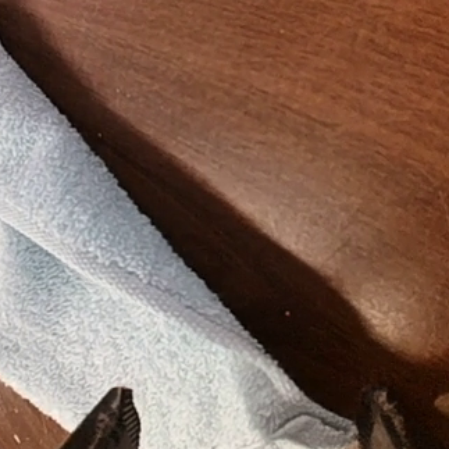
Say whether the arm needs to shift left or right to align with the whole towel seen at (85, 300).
Left, as far as I can tell.
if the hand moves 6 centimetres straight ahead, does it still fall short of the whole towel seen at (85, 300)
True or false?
false
